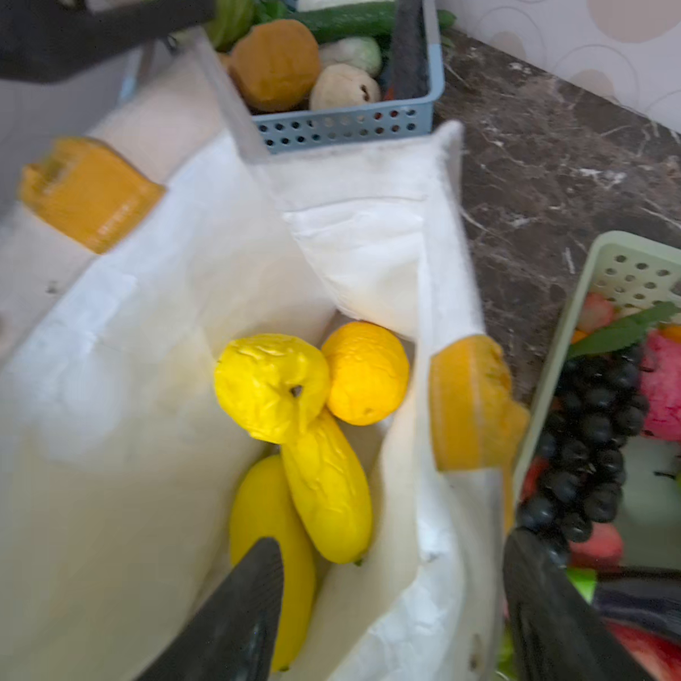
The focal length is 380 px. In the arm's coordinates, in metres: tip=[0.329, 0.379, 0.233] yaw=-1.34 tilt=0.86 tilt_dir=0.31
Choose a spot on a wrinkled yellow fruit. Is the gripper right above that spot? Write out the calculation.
Wrinkled yellow fruit: pixel (328, 483)
Spot straight below the gripper: (416, 520)
Error right in the picture ≈ -0.057 m
Error up in the picture ≈ 0.023 m
Picture right, in the arm's axes = (cos(yaw), sin(yaw)) = (cos(-1.34), sin(-1.34)) = (0.229, -0.973)
Picture up, in the arm's axes = (-sin(yaw), cos(yaw)) = (0.973, 0.229)
Move = error right * picture right + error up * picture up = -0.057 * (0.229, -0.973) + 0.023 * (0.973, 0.229) = (0.009, 0.061) m
Target = tip + move = (0.329, 0.379) + (0.009, 0.061) = (0.338, 0.440) m
Length of the move = sqrt(0.009^2 + 0.061^2) = 0.062 m
Lined up (within 0.02 m)? 0.062 >= 0.02, so no
